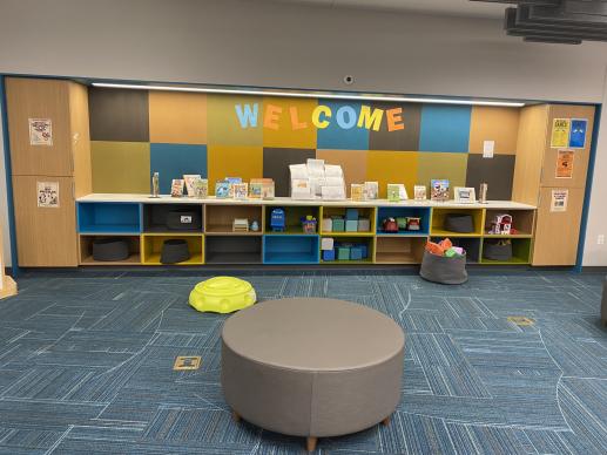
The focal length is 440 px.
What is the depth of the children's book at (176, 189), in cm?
526.6
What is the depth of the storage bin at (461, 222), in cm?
552.0
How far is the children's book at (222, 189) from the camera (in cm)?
532.8
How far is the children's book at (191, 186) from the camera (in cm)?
532.0
